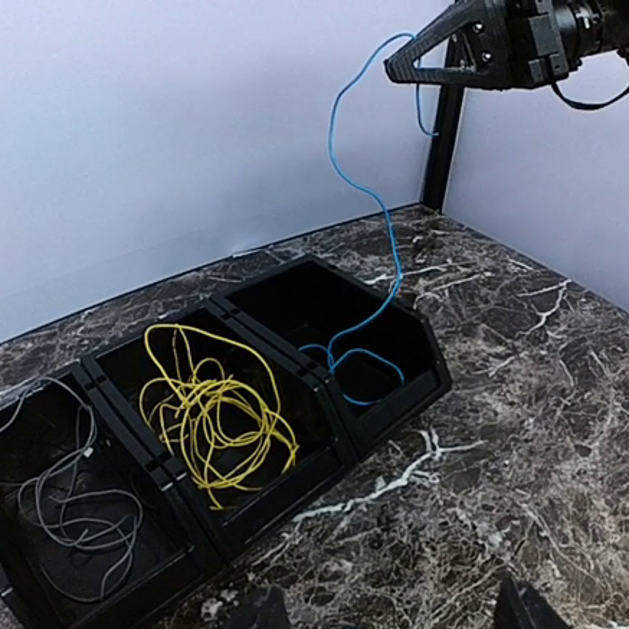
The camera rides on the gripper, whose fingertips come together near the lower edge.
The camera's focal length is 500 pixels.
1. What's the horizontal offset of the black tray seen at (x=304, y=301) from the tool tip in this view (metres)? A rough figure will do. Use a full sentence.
To line the gripper up with the black tray seen at (x=304, y=301), it needs to move 0.08 metres to the left.
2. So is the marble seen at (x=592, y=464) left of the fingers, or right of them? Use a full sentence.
From the hand's current position, the marble seen at (x=592, y=464) is to the right.
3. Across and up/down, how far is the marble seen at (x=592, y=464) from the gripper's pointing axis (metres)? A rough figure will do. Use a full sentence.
In the gripper's frame, pointing the fingers straight at the marble seen at (x=592, y=464) calls for a shift of 0.18 metres to the right and 0.17 metres down.
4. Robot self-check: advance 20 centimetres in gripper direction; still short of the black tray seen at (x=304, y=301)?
Yes.
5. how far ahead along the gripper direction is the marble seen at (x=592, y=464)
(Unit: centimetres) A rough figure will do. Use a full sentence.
The axial distance from the jaws to the marble seen at (x=592, y=464) is 26 centimetres.
